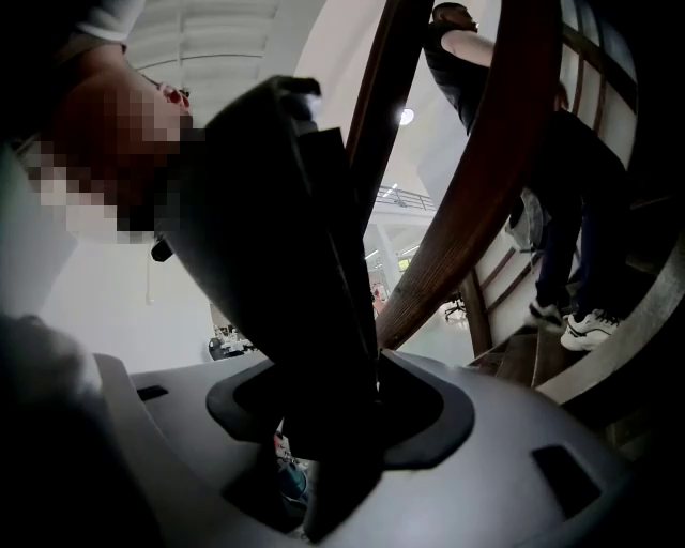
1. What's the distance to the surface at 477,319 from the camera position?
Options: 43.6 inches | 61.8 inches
43.6 inches
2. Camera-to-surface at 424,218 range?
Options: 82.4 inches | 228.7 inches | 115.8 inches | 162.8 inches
162.8 inches
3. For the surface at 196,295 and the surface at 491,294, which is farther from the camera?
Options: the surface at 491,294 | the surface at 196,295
the surface at 196,295
